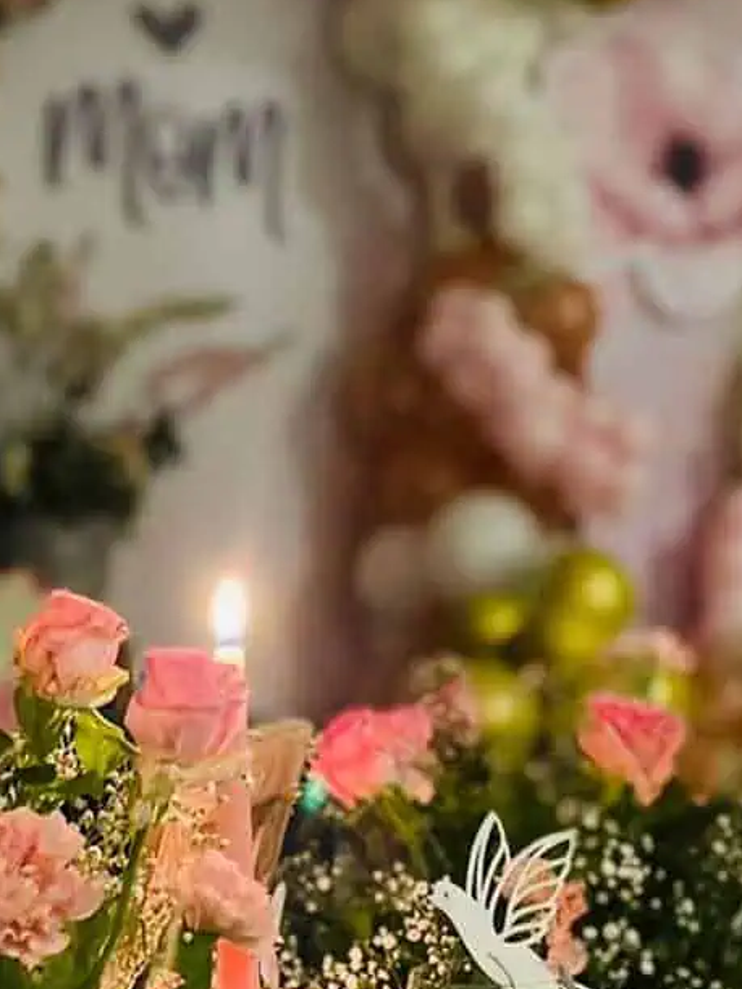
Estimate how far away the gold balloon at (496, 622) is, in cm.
263.1
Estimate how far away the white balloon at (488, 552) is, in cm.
264.5
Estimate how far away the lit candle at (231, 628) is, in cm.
102.4
